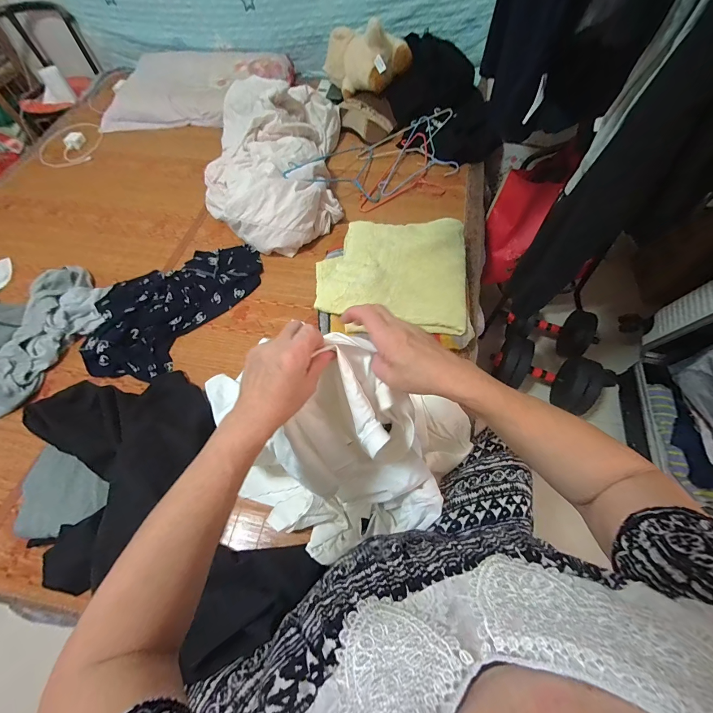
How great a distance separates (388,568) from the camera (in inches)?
10.76

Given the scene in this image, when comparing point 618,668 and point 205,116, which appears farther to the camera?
point 205,116

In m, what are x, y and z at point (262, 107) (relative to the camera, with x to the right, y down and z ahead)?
(-0.285, -0.754, 0.980)

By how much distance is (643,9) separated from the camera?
41.1cm

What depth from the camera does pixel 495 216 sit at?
1.00m

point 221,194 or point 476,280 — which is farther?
point 221,194

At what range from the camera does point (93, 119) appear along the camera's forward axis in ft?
4.37

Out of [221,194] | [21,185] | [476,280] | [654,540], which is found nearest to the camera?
[654,540]

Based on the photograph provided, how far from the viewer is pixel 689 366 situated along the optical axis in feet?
3.15

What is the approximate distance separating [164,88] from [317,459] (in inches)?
64.24

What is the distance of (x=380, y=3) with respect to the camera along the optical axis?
114.4cm

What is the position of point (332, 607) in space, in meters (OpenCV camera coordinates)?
(-0.019, 0.196, 0.253)

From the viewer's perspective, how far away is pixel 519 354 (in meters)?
1.09

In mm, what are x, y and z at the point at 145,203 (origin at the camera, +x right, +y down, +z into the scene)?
(-715, -517, 1093)

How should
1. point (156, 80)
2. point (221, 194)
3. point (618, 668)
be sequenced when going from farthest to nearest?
point (156, 80) > point (221, 194) > point (618, 668)

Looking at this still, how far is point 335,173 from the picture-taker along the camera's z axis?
1.14 metres

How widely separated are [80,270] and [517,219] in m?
1.27

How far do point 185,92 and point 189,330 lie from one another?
3.624ft

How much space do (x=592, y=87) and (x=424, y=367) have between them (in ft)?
2.01

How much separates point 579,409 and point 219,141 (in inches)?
62.73

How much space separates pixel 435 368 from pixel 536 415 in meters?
0.11

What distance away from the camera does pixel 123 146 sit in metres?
1.25
